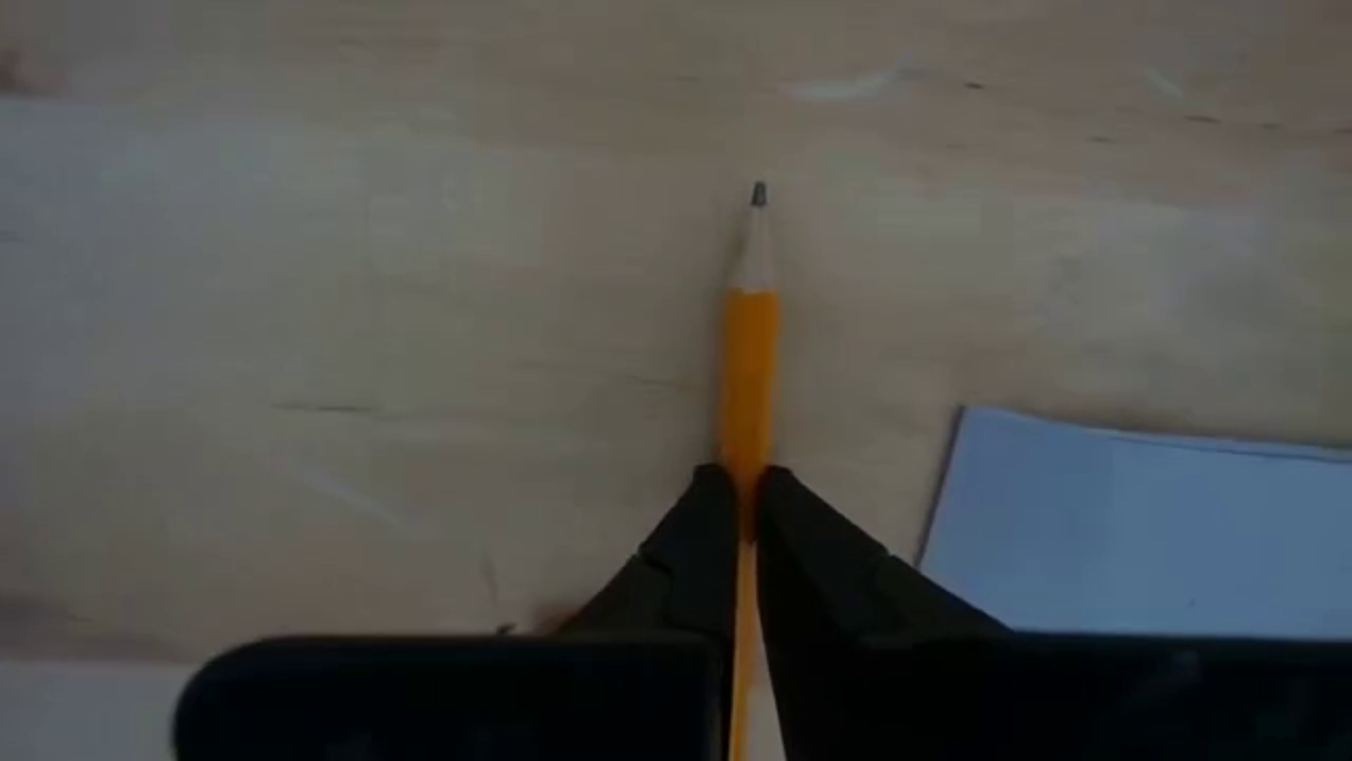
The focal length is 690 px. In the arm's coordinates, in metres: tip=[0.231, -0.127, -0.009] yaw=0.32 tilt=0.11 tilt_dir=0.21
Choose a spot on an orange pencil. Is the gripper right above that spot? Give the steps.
Orange pencil: at (748, 339)
Going straight down, the gripper lands at: (742, 499)
Error right in the image ≈ 0.000 m
Error up in the image ≈ 0.028 m
Image right, in the arm's axes = (cos(yaw), sin(yaw)) = (cos(0.32), sin(0.32)) = (0.949, 0.315)
Image up, in the arm's axes = (-sin(yaw), cos(yaw)) = (-0.315, 0.949)
Move = error right · image right + error up · image up = 0.000 · (0.949, 0.315) + 0.028 · (-0.315, 0.949) = (-0.009, 0.027) m
Goal = tip + move = (0.231, -0.127) + (-0.009, 0.027) = (0.222, -0.100) m
Length of the move = √((-0.009)² + 0.027²) = 0.028 m
Lined up (within 0.02 m)? 0.028 ≥ 0.02, so no
